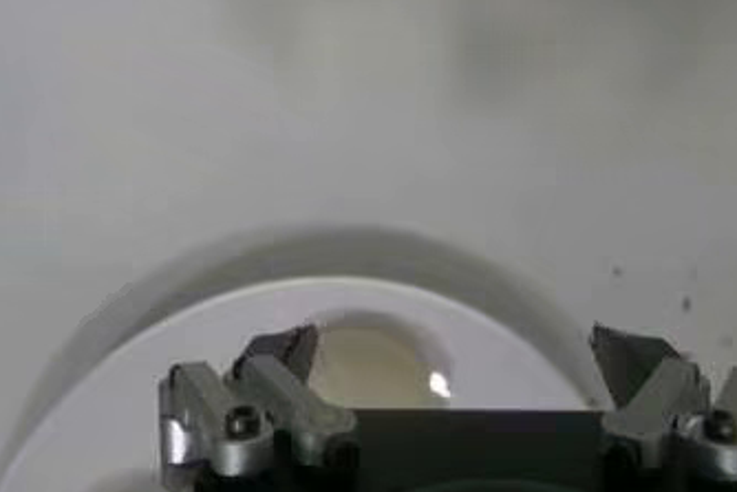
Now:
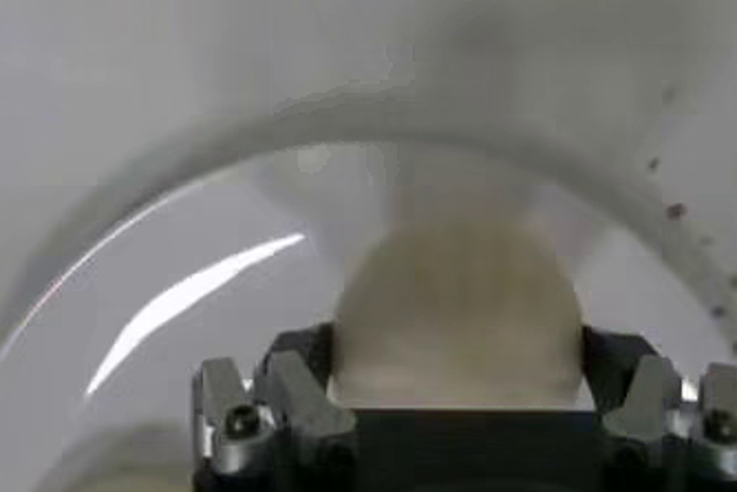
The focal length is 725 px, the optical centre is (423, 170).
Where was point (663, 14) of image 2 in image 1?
[683, 155]
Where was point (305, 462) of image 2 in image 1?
on the gripper
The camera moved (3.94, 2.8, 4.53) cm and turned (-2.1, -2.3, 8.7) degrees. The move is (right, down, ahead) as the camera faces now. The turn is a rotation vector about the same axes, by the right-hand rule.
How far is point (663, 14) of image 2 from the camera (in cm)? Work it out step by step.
In image 1: (683, 155)
Lens distortion: small
With the camera's turn undone = (683, 155) rotated by (2.1, 2.3, -8.7) degrees = (709, 86)
Parallax in y = 86 − 14 = 72 px
Pixels from centre = 86 − 170 = -84 px
Depth = (focal length × move down − pixels from centre × move ahead) / parallax = (725 × 2.8 − (-84) × 4.53) / 72 = (2030 − (-380.52)) / 72 = 2410.52 / 72 = 33.5 cm
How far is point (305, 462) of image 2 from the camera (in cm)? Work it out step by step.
In image 1: it moves with the camera, so can't triangulate
Depth ≈ 14.7 cm
